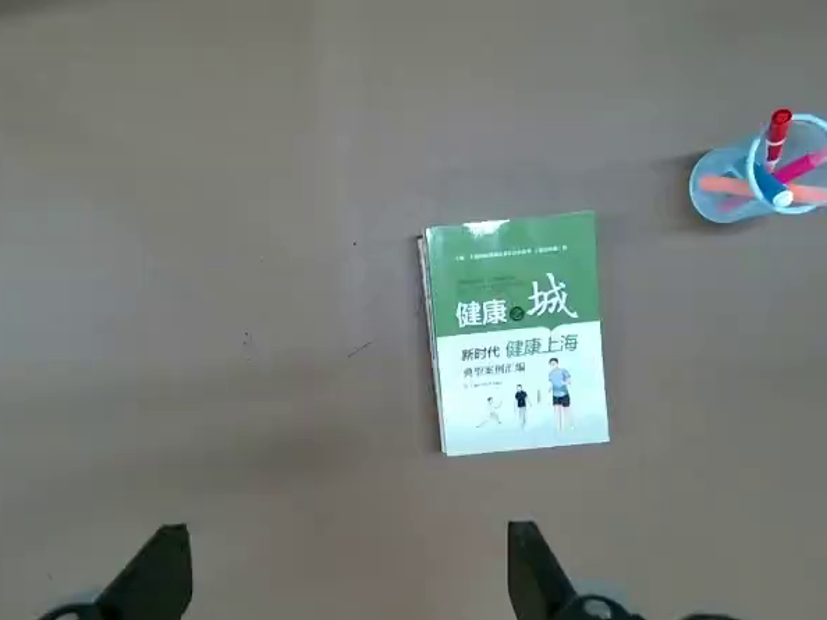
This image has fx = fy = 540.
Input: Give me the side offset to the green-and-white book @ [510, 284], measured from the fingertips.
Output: Right 13.7 centimetres
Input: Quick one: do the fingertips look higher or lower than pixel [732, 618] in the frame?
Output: Higher
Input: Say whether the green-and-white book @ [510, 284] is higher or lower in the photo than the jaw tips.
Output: Higher
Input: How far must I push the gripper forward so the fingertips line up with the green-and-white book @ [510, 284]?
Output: 40.7 centimetres
